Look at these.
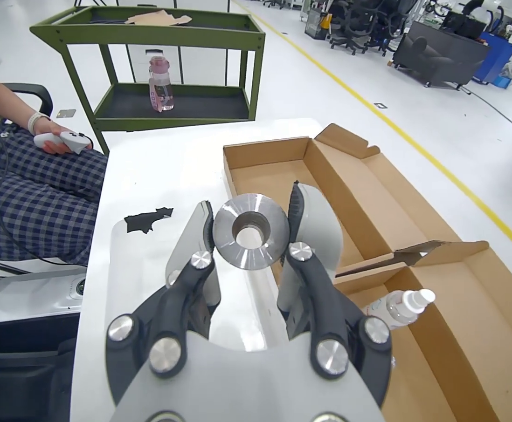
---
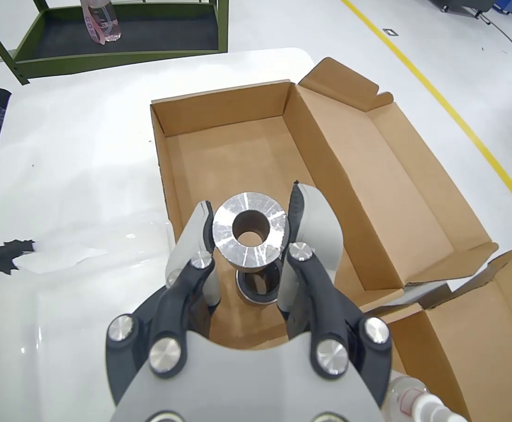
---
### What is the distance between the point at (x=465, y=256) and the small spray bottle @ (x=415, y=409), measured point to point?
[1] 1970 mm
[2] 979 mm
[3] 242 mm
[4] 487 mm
[3]

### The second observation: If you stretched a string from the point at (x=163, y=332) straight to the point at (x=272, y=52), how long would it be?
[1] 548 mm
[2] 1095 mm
[1]

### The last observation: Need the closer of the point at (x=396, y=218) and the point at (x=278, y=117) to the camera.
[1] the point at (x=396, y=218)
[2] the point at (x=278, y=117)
[1]

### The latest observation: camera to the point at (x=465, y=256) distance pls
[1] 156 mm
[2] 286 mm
[2]

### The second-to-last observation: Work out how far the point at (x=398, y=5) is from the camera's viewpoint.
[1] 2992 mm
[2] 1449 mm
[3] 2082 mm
[1]

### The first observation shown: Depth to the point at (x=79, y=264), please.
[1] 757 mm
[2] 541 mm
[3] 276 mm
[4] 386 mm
[2]

